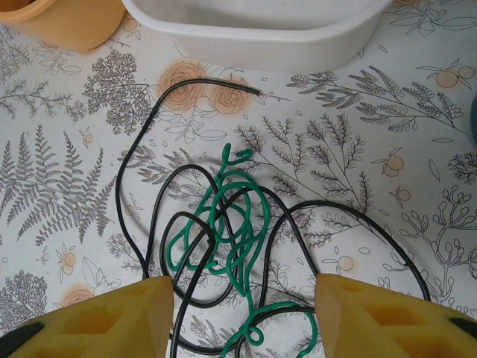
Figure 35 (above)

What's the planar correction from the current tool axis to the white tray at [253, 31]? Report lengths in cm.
0.6 centimetres right and 7.7 centimetres up.
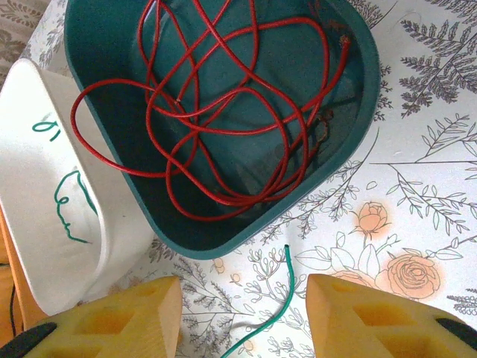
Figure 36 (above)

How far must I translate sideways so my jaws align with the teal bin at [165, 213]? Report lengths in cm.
5.1 centimetres left.
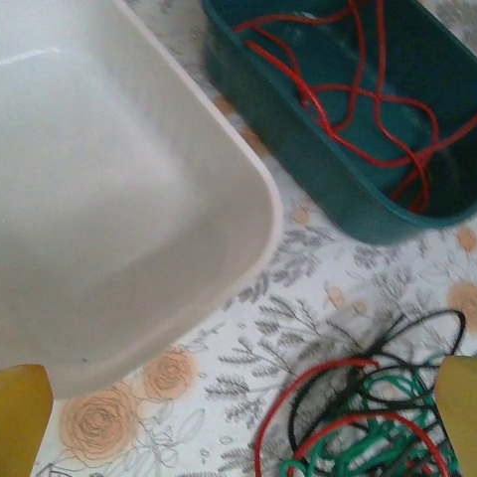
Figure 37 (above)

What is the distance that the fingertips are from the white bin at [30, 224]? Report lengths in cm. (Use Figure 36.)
34.2 centimetres.
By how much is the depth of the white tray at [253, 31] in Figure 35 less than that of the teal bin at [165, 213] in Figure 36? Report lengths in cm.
5.6 centimetres.
